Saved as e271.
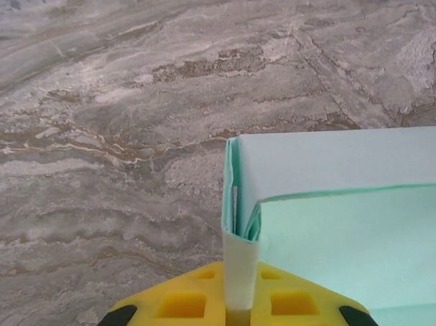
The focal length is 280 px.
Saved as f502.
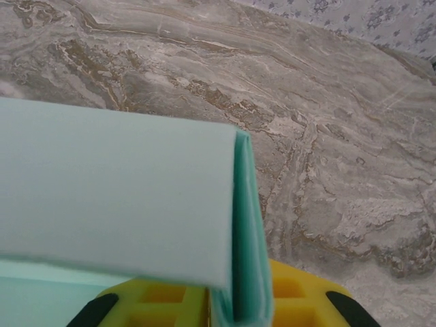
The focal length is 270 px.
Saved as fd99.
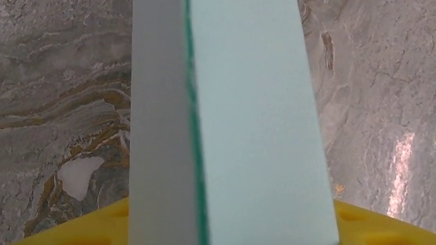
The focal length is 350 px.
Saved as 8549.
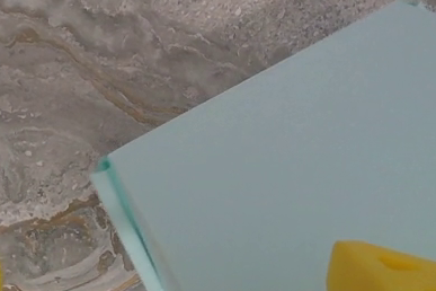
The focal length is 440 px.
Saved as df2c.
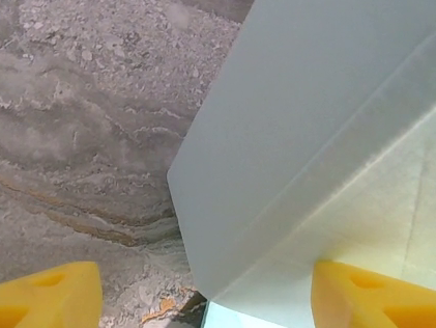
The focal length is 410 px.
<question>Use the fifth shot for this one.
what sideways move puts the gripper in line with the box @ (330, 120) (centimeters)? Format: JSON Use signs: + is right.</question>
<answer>{"right_cm": 2.1}</answer>
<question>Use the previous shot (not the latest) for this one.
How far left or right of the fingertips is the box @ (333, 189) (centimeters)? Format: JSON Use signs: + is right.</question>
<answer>{"right_cm": 5.1}</answer>
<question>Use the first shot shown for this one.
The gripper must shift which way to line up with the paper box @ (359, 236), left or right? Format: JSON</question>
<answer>{"estimate": "right"}</answer>
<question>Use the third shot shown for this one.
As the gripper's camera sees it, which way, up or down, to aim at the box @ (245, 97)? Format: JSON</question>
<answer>{"estimate": "up"}</answer>
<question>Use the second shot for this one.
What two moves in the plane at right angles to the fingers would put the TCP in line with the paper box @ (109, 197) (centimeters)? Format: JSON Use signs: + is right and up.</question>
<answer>{"right_cm": -2.6, "up_cm": 3.9}</answer>
